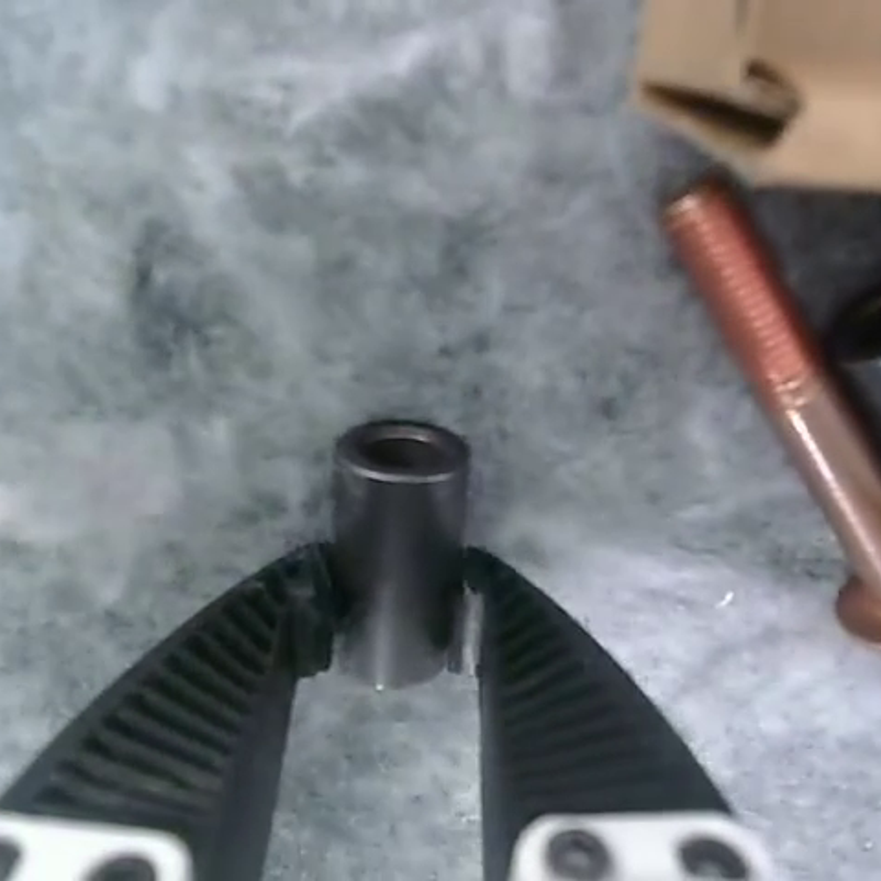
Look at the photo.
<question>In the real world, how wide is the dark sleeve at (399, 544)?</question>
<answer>0.019 metres</answer>
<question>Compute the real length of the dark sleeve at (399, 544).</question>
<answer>0.040 metres</answer>
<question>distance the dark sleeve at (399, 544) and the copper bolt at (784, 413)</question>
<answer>0.054 metres</answer>
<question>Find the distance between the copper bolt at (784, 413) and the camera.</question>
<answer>0.110 metres</answer>
